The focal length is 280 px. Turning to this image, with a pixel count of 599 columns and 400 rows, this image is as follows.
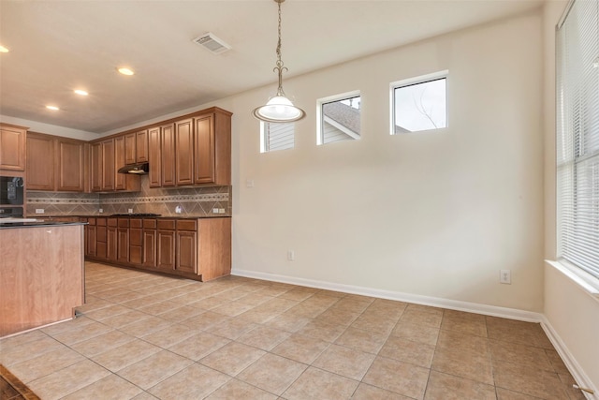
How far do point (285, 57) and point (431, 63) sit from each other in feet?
5.21

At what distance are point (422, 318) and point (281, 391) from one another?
159cm

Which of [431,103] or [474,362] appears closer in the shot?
[474,362]

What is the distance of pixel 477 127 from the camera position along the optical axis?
273 centimetres

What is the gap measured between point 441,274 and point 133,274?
4.24m

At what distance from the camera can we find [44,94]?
4.16 m

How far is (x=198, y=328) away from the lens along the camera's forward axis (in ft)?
7.95

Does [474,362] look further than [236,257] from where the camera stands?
No

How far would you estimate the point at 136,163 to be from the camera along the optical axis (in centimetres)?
513

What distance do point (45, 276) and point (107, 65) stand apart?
2.43 m

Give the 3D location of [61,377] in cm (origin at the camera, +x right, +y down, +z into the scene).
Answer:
(-144, 108, 171)

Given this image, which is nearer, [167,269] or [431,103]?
[431,103]

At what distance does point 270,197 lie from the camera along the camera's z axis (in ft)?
13.1

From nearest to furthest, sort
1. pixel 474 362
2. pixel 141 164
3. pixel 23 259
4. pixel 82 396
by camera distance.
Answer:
pixel 82 396, pixel 474 362, pixel 23 259, pixel 141 164

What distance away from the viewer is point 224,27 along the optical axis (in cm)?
271

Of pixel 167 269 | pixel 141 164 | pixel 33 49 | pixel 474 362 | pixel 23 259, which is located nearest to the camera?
pixel 474 362

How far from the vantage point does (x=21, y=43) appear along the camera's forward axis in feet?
9.44

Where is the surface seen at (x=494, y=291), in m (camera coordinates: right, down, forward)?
(1.83, 0.86, 2.66)

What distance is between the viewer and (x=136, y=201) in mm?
5738

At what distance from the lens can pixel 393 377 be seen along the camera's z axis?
174 cm

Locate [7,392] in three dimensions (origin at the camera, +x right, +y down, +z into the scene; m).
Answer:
(-1.61, 1.06, 1.56)

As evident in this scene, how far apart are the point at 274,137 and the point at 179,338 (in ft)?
9.24

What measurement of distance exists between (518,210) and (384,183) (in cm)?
124
